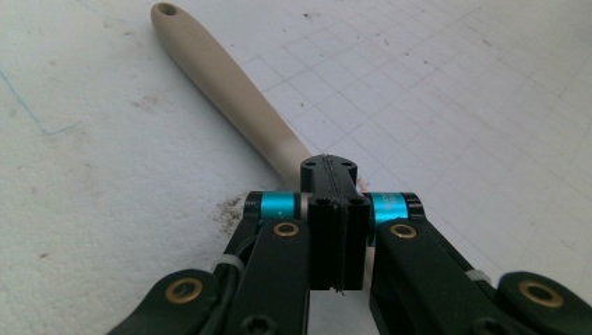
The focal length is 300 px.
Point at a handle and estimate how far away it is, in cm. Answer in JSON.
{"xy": [231, 90], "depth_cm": 13.8}
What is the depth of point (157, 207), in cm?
11.8
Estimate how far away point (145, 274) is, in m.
0.104
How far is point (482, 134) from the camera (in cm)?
17.7
